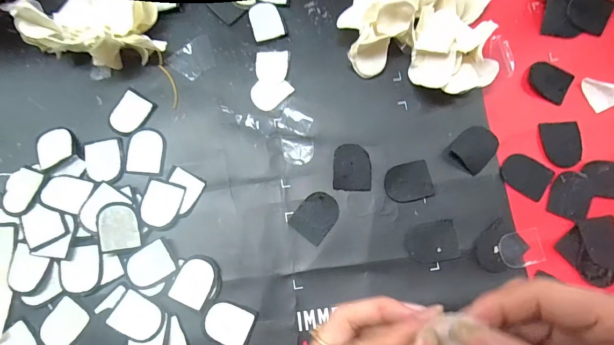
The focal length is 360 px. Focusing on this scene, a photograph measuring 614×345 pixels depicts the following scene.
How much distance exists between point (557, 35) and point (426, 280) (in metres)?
0.218

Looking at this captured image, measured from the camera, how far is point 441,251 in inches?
9.73

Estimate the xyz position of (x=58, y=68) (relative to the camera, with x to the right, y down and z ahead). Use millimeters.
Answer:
(-192, -80, 274)

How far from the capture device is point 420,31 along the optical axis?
10.11 inches

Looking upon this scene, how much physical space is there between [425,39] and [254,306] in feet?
0.724

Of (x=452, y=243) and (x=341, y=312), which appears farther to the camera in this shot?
(x=452, y=243)

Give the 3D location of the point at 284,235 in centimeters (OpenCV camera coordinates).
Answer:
(-1.6, 4.5, 25.0)

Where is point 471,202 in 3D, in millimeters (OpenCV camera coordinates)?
(118, 21, 255)

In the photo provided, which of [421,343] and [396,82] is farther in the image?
[396,82]

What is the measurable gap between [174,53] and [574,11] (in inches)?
12.25

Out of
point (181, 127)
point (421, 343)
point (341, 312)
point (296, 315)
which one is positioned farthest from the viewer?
point (181, 127)

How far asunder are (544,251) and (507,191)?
4.6 centimetres

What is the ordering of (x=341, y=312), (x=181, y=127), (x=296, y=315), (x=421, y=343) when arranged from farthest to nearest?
1. (x=181, y=127)
2. (x=296, y=315)
3. (x=341, y=312)
4. (x=421, y=343)

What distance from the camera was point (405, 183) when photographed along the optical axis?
0.255 metres

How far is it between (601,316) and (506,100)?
17.0 centimetres

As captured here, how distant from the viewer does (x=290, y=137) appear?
0.265 metres

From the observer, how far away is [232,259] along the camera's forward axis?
246 mm

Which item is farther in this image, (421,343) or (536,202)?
(536,202)

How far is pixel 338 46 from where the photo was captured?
278mm

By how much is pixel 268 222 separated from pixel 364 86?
12.6 centimetres

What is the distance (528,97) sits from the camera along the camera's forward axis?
10.75 inches

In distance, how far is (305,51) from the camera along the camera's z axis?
0.278 m

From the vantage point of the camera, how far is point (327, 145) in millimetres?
263
